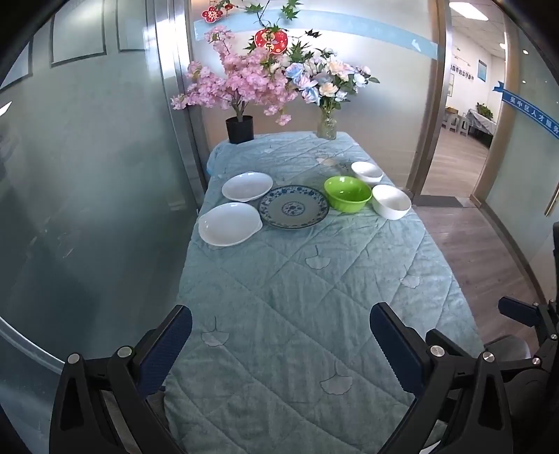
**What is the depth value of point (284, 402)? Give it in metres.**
0.252 metres.

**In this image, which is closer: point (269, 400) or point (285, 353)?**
Point (269, 400).

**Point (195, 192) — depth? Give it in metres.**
1.078 metres.

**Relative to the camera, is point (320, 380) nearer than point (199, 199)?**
Yes.

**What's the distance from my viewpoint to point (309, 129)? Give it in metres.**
0.985 metres.

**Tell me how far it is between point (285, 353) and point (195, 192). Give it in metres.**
1.002 metres.

